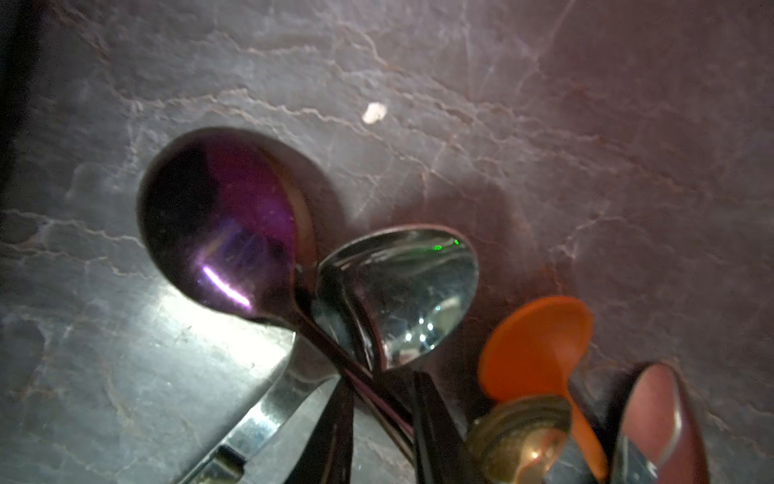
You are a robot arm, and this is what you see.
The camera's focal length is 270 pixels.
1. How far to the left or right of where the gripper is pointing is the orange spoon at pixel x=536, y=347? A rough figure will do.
right 2 inches
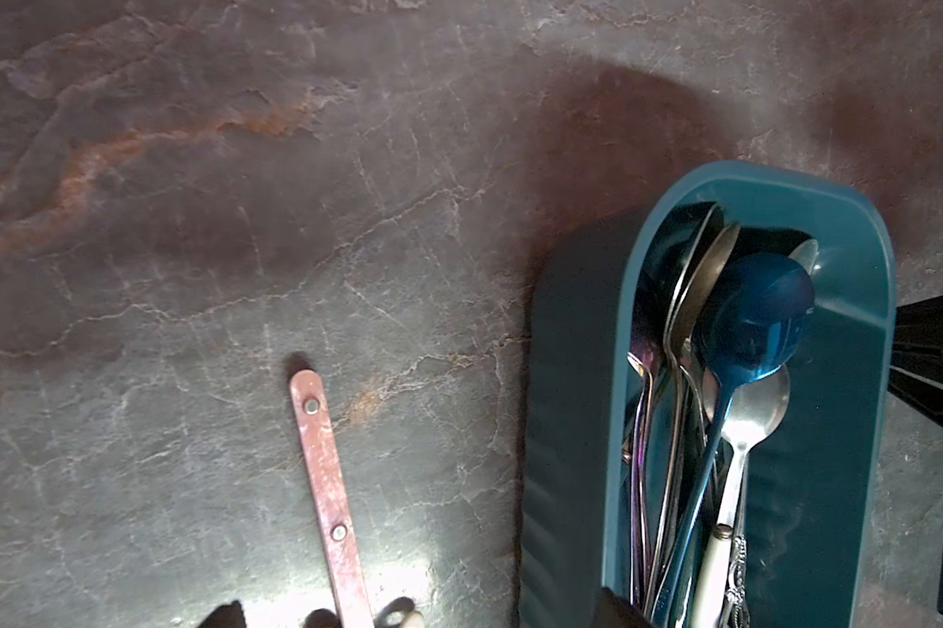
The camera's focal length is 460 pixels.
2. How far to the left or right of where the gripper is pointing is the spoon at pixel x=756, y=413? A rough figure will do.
right 6 inches
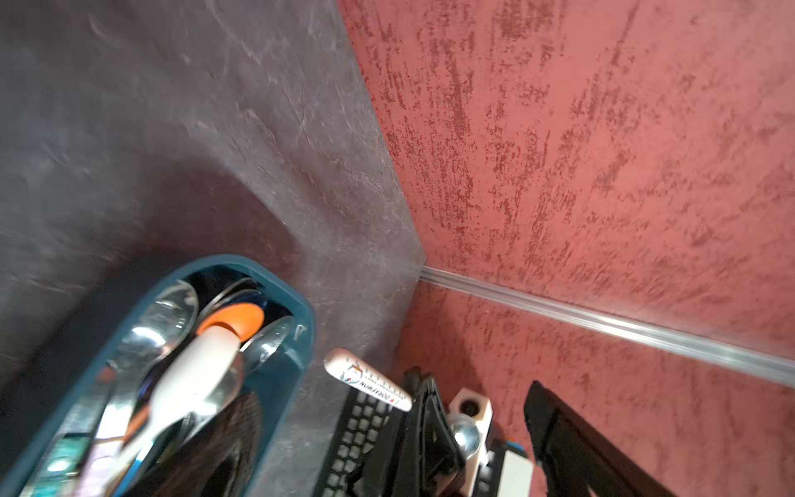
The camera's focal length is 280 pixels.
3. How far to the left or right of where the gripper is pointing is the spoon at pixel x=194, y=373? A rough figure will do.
left 5 inches
